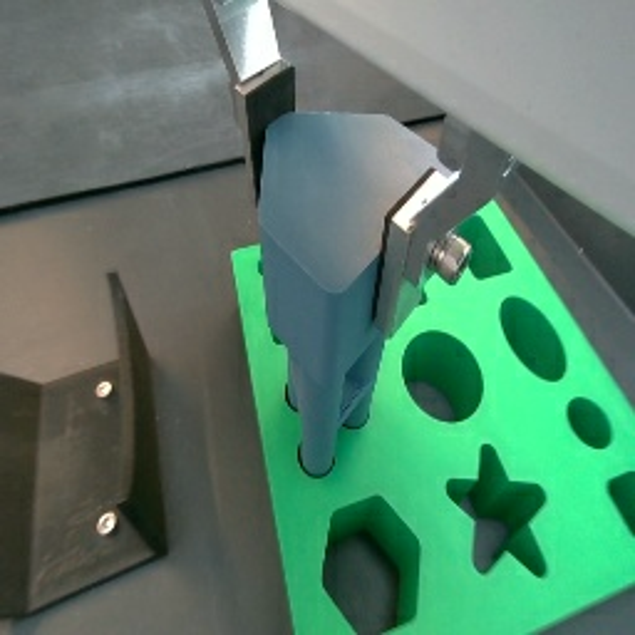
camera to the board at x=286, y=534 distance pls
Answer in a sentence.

Looking through the camera, the board at x=286, y=534 is about 7.9 inches away.

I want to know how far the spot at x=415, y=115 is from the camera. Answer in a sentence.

In camera coordinates, the spot at x=415, y=115 has a depth of 18.7 inches.

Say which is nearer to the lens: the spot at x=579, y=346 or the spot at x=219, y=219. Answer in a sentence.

In the comparison between the spot at x=579, y=346 and the spot at x=219, y=219, the closer to the camera is the spot at x=579, y=346.

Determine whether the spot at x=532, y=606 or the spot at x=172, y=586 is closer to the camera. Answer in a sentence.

Between the spot at x=532, y=606 and the spot at x=172, y=586, the one closer to the camera is the spot at x=532, y=606.

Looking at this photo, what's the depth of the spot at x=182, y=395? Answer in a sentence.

The spot at x=182, y=395 is at a depth of 11.6 inches.

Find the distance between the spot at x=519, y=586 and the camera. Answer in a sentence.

Looking through the camera, the spot at x=519, y=586 is about 7.6 inches away.

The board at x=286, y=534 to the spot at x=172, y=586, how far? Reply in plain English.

Straight-line distance, the board at x=286, y=534 to the spot at x=172, y=586: 3.4 inches.

